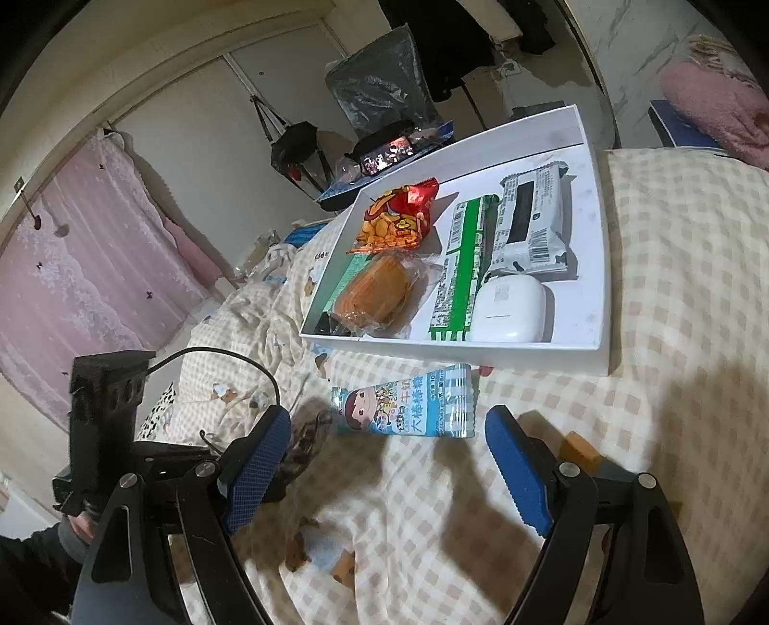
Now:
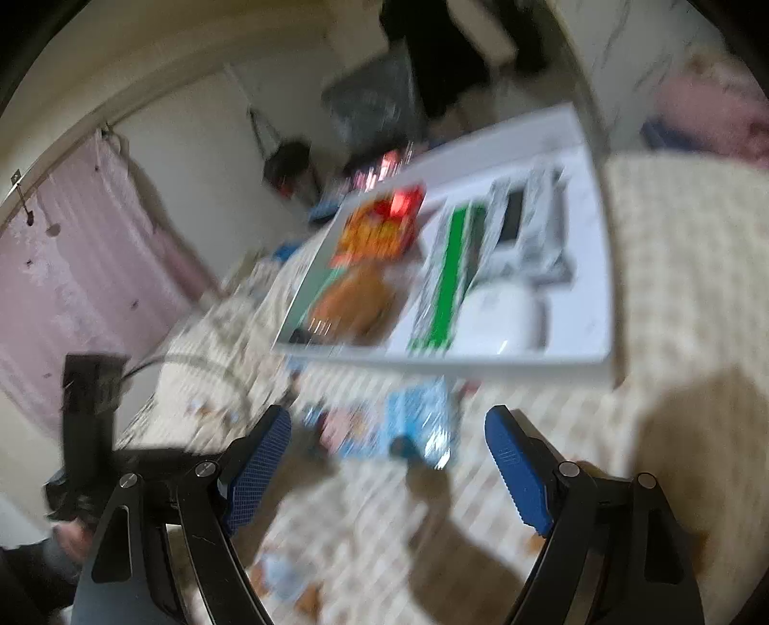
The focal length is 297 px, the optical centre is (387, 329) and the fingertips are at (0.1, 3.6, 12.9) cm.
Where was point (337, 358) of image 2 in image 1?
[361, 343]
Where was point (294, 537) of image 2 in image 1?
[329, 510]
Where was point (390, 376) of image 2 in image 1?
[413, 359]
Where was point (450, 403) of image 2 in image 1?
[468, 383]
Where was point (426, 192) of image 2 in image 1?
[440, 185]
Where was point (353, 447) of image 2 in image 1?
[381, 425]
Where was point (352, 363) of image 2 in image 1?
[376, 347]
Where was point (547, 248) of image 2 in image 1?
[552, 245]
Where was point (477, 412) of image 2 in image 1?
[491, 392]
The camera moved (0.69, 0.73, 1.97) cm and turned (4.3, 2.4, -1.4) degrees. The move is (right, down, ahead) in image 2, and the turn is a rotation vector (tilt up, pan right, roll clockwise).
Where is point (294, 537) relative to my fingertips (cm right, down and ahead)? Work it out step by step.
Match in image 1: (329, 510)
Lens distortion: too large to triangulate
Depth: about 14.2 cm
Right of the camera: about -5.7 cm
Down from the camera: about 12.7 cm
Offset = (right, down, depth) - fingertips = (-5.7, 12.7, 14.2) - (0.1, 3.6, 12.9) = (-5.8, 9.1, 1.3) cm
Between the fingers? no
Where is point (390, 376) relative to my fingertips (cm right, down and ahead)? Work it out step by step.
Match in image 1: (413, 359)
Lens distortion: small
Without the rotation = (413, 359) rotated by (-4.3, -2.4, 1.4) degrees = (400, 382)
Shift in x = 400 - 390 = 10 px
Pixels from centre = 400 - 387 = 13 px
Depth = (focal length * move right - pixels from centre * move ahead) / shift = (297 * 0.69 - 13 * 1.97) / 10 = (204.93 - 25.61) / 10 = 179.32 / 10 = 17.9 cm
Right of the camera = (x - centre x) * depth / focal length = (390 - 387) * 17.9 / 297 = 0.2 cm
Down from the camera = (y - centre y) * depth / focal length = (376 - 329) * 17.9 / 297 = 2.8 cm
Offset = (right, down, depth) - fingertips = (0.2, 2.8, 17.9) - (0.1, 3.6, 12.9) = (0.1, -0.8, 5.0) cm
Between the fingers? no
